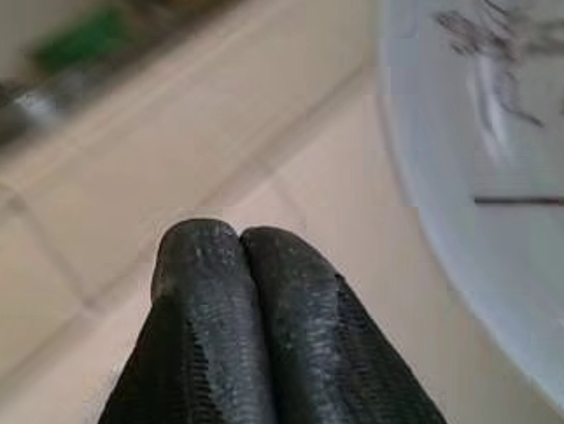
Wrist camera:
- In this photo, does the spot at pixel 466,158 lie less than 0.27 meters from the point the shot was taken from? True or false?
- true
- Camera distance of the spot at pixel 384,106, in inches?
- around 7 inches
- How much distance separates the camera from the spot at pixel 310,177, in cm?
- around 48 centimeters
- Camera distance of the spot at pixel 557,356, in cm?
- around 17 centimeters
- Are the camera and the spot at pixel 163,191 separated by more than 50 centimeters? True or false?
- false
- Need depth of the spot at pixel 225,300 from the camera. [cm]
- around 7 centimeters
